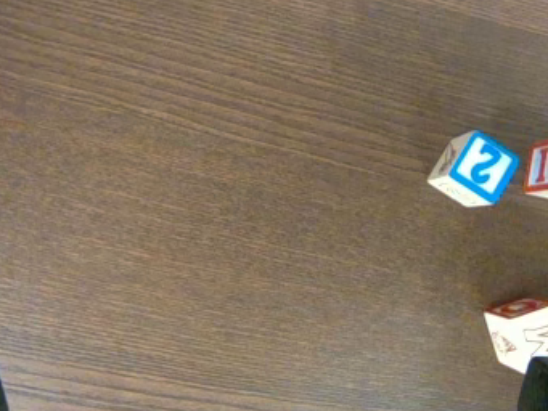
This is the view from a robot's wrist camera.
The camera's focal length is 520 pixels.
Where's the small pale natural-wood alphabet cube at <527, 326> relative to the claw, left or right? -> right
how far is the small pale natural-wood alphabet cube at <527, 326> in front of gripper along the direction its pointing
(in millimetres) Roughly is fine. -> approx. 145 mm
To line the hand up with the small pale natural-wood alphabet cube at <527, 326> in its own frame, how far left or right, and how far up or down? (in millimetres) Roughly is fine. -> right 137 mm / down 104 mm
